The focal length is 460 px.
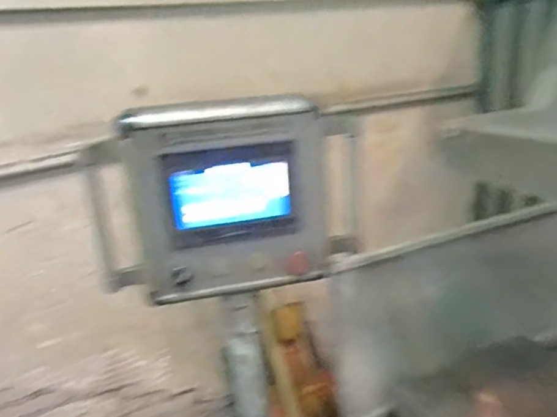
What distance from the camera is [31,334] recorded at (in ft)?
4.593

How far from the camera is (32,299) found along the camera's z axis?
137.7 cm

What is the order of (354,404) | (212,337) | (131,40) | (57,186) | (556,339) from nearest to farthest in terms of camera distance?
(354,404), (556,339), (57,186), (131,40), (212,337)

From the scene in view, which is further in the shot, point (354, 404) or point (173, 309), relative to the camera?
point (173, 309)

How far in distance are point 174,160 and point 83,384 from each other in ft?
3.776

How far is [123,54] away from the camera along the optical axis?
1.445 m

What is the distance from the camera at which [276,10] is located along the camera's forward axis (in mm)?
1611

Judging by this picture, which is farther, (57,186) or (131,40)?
(131,40)

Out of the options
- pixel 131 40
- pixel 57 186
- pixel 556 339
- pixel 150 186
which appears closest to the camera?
pixel 150 186

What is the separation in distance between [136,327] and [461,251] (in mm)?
1126

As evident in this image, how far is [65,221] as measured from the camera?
1.335 m

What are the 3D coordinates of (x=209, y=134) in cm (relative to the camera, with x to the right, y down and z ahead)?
(-9.8, -10.4, 65.1)

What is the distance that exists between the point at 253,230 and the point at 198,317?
949 millimetres

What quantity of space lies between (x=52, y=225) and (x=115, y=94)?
49.9cm

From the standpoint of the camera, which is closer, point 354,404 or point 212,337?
point 354,404

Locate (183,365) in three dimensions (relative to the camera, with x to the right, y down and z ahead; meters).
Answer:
(-0.324, 0.538, 1.589)

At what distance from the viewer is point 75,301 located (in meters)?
1.432

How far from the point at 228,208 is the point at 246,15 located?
1.070 meters

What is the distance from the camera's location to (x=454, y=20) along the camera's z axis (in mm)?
1692

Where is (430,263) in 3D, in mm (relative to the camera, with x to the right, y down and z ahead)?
(236, 85, 719)

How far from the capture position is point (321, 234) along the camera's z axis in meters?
0.740

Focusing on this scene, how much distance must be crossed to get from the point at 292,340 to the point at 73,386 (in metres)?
0.711

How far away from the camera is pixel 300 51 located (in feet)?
5.446
